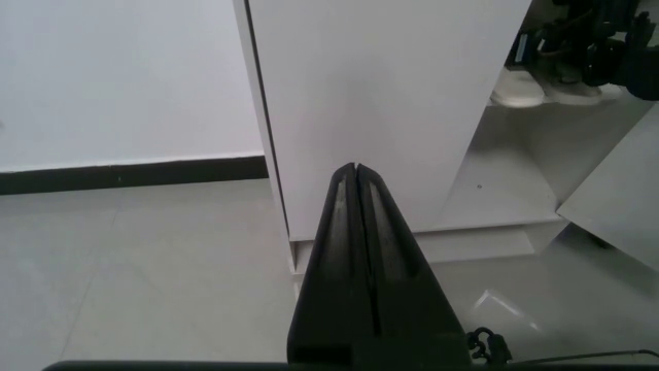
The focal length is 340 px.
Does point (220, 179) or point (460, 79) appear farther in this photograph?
point (220, 179)

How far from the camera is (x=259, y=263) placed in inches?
23.08

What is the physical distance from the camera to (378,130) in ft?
1.079

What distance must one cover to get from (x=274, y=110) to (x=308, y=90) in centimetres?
3.6

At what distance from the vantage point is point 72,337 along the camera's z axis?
0.519 m

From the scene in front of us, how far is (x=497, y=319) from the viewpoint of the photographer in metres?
0.538

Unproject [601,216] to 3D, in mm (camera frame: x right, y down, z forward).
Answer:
(379, 37, 447)

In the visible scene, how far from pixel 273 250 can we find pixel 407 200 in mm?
281

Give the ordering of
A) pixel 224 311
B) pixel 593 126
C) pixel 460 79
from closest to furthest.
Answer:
pixel 460 79 < pixel 593 126 < pixel 224 311

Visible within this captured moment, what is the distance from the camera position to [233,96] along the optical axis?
1.793 feet

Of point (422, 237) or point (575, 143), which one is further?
point (422, 237)

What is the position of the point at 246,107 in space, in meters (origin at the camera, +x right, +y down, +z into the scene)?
(-0.133, -0.139, 0.565)

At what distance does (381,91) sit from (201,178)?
478 mm

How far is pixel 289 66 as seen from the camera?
0.880ft

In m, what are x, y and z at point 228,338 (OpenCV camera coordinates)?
(-0.152, 0.231, 0.518)

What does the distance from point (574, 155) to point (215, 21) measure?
54.1 cm

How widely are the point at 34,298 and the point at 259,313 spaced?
14.99 inches

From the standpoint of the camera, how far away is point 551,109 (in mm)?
508

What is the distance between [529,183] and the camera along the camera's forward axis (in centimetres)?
53.1

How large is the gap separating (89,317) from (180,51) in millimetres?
447

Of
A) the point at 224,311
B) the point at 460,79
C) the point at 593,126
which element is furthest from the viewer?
the point at 224,311

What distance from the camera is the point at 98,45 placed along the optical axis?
473 millimetres

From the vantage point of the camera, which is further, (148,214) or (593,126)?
(148,214)
